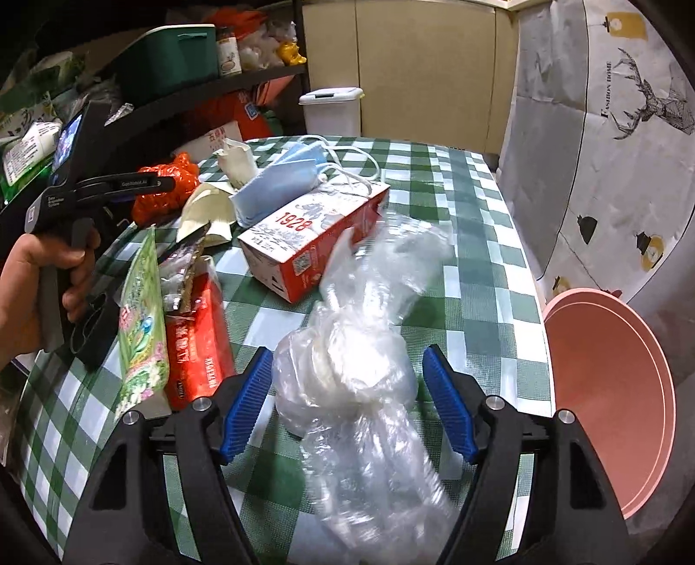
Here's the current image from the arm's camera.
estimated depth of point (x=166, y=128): 457 millimetres.
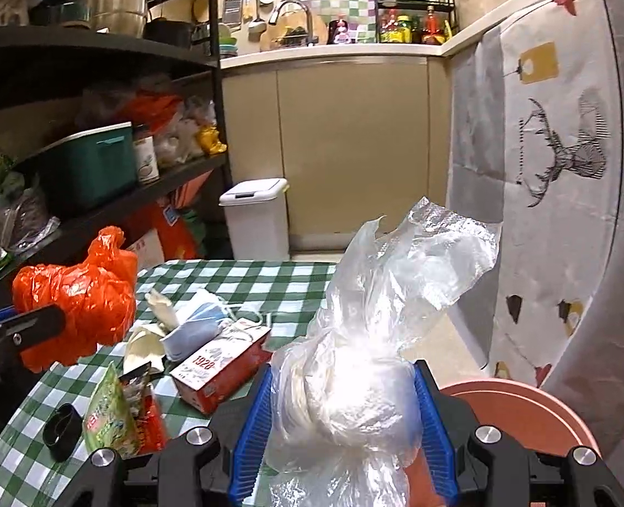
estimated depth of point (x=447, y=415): 77 millimetres.
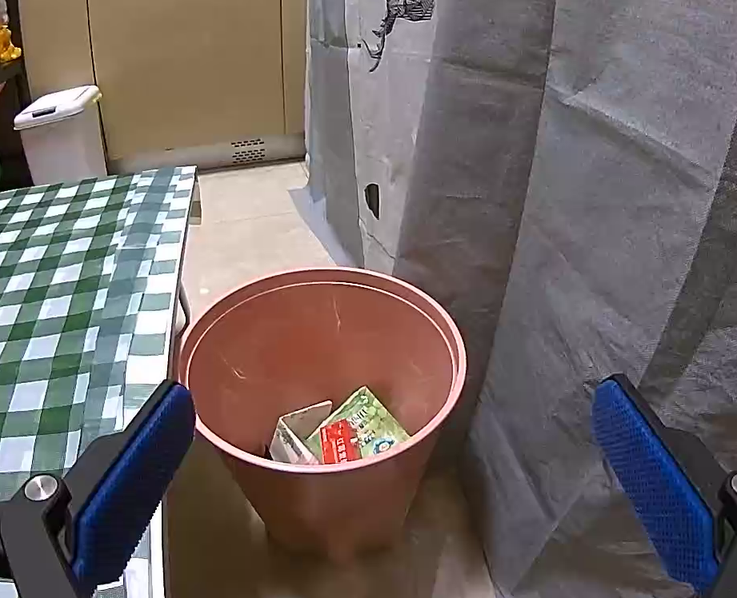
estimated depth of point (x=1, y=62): 923 millimetres.
